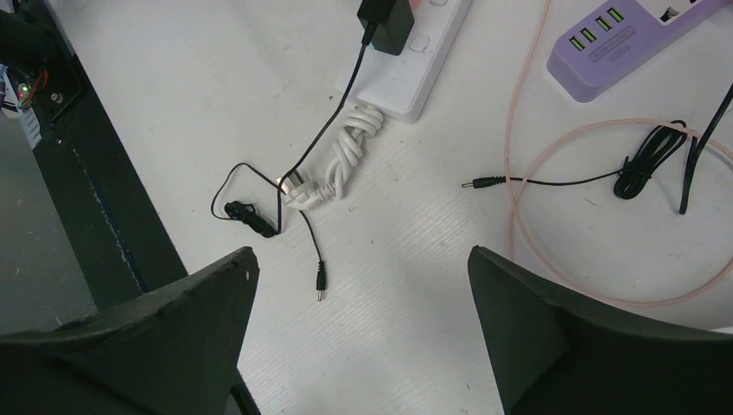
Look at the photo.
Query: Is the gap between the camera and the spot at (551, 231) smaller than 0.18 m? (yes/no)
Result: no
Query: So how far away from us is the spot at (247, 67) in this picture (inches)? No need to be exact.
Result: 16 in from the camera.
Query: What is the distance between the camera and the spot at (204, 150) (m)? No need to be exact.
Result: Maybe 0.41 m.
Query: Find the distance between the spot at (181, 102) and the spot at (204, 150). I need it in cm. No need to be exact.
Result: 7 cm or so.
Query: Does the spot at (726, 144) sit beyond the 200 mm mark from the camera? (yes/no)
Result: yes
